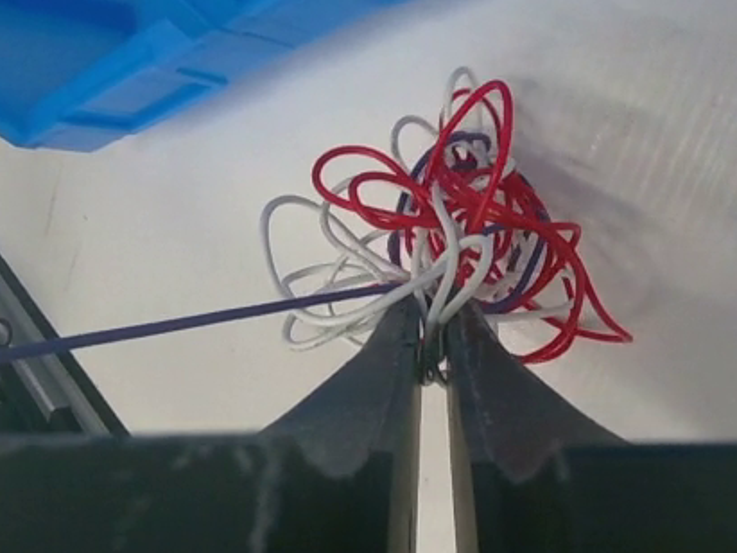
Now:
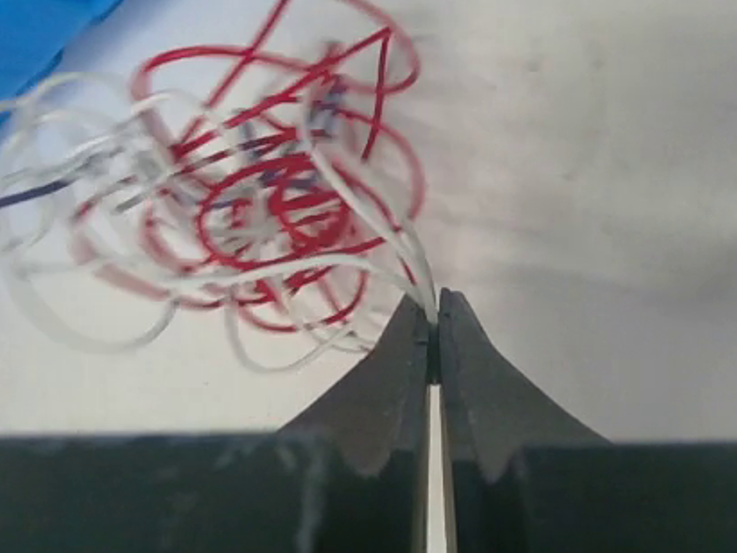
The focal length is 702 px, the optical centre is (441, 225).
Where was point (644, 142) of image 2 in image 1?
out of view
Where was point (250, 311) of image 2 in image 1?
hidden
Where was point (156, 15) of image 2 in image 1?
[447, 8]
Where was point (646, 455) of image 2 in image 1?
on the gripper
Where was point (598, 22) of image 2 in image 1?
out of view
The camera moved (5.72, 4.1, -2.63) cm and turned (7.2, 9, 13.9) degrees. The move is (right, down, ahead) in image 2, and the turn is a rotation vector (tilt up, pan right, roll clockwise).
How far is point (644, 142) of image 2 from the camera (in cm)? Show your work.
Same point in image 1: out of view, so can't triangulate
Estimated depth ~ 16.6 cm
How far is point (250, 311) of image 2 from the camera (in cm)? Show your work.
Same point in image 1: hidden, so can't triangulate
Estimated depth ~ 22.9 cm
